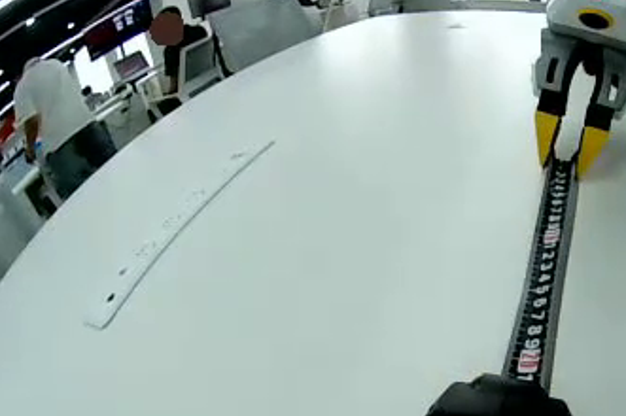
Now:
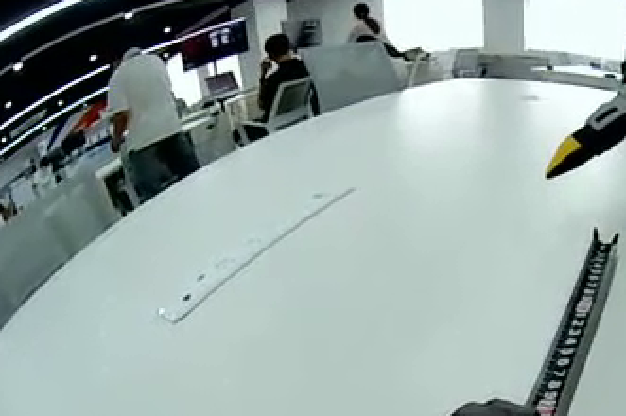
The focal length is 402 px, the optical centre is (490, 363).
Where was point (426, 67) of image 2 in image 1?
[340, 11]
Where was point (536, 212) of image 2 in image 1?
[477, 144]
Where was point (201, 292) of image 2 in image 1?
[125, 287]
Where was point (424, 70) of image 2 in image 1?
[338, 15]
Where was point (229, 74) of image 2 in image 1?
[138, 54]
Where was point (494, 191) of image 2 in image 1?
[428, 123]
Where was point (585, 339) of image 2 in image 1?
[558, 273]
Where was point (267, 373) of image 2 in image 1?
[205, 368]
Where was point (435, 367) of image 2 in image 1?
[392, 328]
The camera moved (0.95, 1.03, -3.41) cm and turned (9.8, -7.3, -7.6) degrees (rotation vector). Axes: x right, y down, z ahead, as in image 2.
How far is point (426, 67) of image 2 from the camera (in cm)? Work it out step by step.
In image 1: (340, 11)
Lens distortion: too large to triangulate
Depth ~ 416.8 cm
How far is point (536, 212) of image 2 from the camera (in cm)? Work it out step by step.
In image 1: (477, 144)
Lens distortion: too large to triangulate
Depth ~ 41.9 cm
